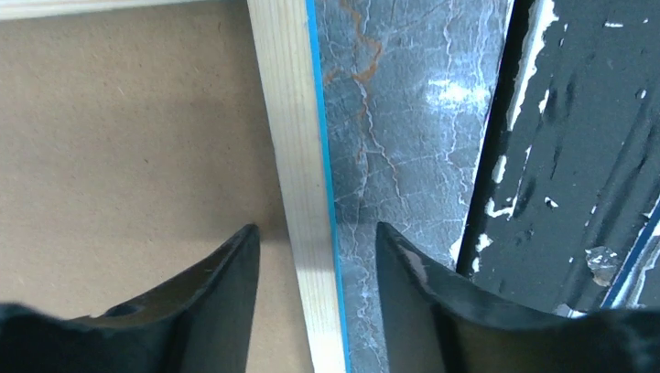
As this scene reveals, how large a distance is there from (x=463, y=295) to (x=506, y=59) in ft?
0.254

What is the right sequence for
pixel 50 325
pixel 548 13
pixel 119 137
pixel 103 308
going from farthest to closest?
1. pixel 103 308
2. pixel 119 137
3. pixel 548 13
4. pixel 50 325

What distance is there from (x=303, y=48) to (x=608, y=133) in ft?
0.338

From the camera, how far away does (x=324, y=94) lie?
0.130 metres

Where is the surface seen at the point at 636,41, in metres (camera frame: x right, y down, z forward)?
(0.089, -0.042, 0.115)

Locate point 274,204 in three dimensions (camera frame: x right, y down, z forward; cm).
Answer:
(-2.1, 0.7, 14.7)

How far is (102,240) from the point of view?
15.9 centimetres

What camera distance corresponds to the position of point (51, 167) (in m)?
0.140

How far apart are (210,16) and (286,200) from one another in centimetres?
6.5

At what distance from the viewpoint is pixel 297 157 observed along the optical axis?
0.134 meters

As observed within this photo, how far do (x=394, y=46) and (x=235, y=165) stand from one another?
0.215ft

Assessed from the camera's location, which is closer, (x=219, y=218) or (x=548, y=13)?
(x=548, y=13)

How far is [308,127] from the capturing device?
0.420ft

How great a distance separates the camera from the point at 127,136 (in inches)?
5.22

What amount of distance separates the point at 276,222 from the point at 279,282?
0.032m

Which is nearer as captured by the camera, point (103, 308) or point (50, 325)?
point (50, 325)

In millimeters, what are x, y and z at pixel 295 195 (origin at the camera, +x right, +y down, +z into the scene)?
(-13, 3, 142)

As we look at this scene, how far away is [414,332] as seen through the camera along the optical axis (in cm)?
8.5

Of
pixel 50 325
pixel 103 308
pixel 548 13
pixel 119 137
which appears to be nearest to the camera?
pixel 50 325

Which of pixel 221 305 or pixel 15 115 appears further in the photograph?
pixel 15 115

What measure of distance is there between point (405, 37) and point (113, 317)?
104 millimetres

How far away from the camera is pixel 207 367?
7.8 centimetres

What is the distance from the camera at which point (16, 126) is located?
0.432 ft
